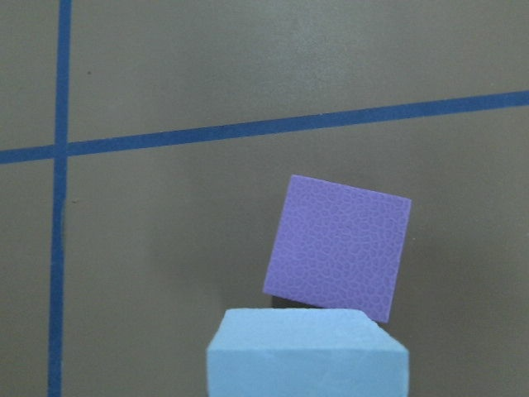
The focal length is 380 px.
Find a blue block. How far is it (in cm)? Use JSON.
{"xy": [307, 355], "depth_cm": 10.8}
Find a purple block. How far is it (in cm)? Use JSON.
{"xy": [339, 246], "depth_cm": 18.6}
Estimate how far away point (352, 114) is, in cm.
26.0
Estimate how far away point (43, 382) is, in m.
0.25
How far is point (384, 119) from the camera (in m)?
0.26
